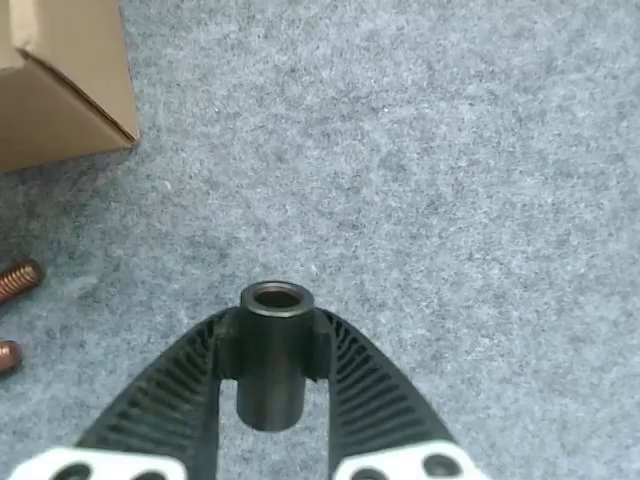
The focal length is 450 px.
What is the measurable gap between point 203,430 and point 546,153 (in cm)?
14.5

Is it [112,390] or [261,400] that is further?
[112,390]

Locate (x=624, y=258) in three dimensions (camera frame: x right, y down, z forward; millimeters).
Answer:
(105, 6, 159)

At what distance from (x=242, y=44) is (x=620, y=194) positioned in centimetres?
14.7

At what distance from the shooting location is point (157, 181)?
0.160 m

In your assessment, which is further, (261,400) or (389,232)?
(389,232)

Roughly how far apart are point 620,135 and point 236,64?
142 mm

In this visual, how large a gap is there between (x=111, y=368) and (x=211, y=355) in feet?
0.232

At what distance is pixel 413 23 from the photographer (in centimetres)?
16.8

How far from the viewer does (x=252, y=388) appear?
0.118 meters

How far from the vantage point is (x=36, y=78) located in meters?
0.110

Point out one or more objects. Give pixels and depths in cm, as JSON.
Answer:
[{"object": "dark sleeve", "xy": [271, 370], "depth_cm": 11.5}]

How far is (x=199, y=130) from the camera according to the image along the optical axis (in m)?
0.163

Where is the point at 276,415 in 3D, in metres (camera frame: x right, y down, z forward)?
(-0.013, 0.046, 0.120)

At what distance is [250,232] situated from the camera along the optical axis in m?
0.159

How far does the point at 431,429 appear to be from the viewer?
0.084 m

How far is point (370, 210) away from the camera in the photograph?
16.0 cm
